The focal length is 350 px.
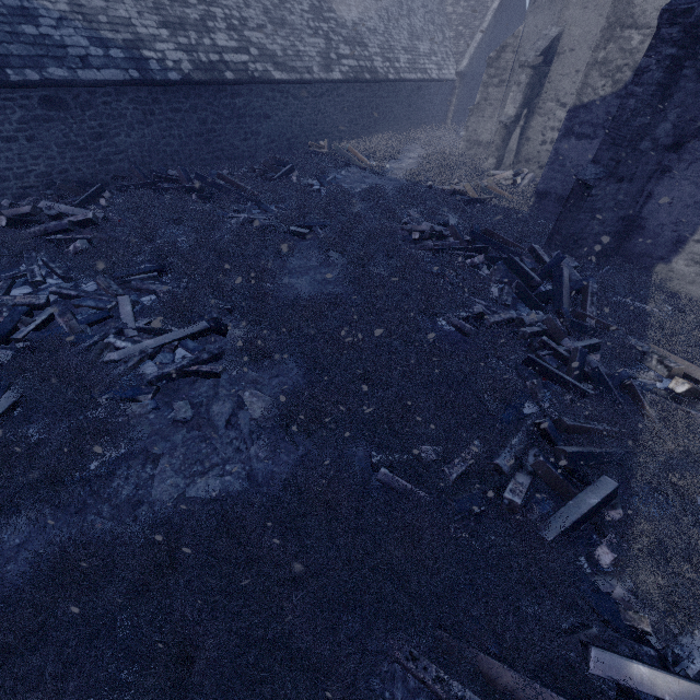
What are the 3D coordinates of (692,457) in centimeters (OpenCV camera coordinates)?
(463, 145, 473)

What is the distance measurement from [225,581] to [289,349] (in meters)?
3.41

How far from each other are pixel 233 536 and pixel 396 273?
21.1ft

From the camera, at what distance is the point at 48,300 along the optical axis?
6.43m

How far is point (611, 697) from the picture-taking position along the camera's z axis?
281 cm

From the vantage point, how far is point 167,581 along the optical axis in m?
3.25

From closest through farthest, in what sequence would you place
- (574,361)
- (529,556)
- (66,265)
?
1. (529,556)
2. (574,361)
3. (66,265)

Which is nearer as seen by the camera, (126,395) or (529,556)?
(529,556)

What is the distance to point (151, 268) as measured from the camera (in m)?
7.34

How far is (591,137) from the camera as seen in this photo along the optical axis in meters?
10.1

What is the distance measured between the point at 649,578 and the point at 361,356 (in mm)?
4058

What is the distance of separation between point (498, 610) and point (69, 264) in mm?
9561

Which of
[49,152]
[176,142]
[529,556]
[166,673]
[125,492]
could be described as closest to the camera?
[166,673]

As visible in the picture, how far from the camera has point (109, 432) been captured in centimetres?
445

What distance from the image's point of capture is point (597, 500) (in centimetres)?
392

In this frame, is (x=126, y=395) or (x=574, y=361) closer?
(x=126, y=395)

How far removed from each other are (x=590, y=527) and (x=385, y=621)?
267cm

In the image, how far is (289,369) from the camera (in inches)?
223

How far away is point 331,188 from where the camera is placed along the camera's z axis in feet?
39.9

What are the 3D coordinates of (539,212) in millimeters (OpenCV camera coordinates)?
(6388, -4620, 11781)

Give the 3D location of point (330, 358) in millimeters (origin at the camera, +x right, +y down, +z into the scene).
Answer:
(-304, 130, 5555)

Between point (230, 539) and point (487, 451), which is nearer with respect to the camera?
point (230, 539)

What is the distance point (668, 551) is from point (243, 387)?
5444mm
